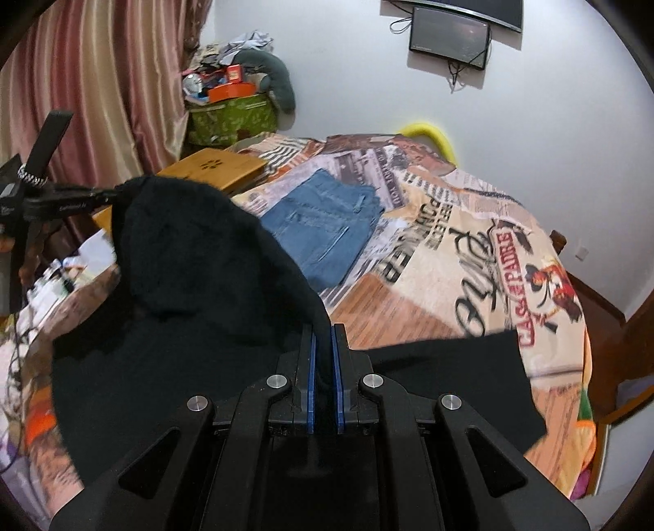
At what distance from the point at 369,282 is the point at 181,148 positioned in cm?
165.1

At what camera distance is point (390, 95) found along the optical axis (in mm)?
1126

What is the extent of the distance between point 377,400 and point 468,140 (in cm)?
148.7

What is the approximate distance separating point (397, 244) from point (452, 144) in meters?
1.181

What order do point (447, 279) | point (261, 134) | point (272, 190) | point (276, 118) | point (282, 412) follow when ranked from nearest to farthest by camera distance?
1. point (282, 412)
2. point (447, 279)
3. point (272, 190)
4. point (261, 134)
5. point (276, 118)

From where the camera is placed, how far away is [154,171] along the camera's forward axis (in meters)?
1.305

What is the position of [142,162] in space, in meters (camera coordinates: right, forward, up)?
(-1.151, 1.222, 0.709)

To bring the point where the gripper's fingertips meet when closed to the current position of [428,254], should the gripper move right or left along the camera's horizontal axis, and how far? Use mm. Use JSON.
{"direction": "right", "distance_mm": 159}

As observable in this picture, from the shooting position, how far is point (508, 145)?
37.34 inches

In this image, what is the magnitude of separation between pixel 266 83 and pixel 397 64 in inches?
31.07

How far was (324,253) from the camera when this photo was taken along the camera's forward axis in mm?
398

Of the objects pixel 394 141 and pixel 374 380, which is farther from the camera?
pixel 394 141

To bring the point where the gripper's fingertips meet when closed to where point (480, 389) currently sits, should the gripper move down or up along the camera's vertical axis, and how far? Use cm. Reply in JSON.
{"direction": "down", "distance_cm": 3.6}

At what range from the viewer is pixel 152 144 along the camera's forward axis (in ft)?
3.981

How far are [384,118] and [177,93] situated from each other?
4.437 feet

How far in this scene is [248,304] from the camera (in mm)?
154

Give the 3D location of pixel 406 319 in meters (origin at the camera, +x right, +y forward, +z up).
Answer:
(0.109, 0.301, -0.060)

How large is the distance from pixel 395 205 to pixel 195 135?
5.077 feet

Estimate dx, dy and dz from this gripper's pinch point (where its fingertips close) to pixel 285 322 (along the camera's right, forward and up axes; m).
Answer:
(-0.021, 0.017, 0.007)

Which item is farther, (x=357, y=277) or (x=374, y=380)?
(x=357, y=277)

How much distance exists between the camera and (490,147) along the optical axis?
101.8 cm

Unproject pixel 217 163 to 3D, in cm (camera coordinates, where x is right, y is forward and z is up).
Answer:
(-34.2, 74.2, 36.3)

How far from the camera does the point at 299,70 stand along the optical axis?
1234 millimetres

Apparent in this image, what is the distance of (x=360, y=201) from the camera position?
0.487 metres

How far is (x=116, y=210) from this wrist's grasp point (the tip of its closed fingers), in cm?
28.1

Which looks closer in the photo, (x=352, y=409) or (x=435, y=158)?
(x=352, y=409)

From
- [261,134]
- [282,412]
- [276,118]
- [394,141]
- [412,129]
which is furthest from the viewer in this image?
[276,118]
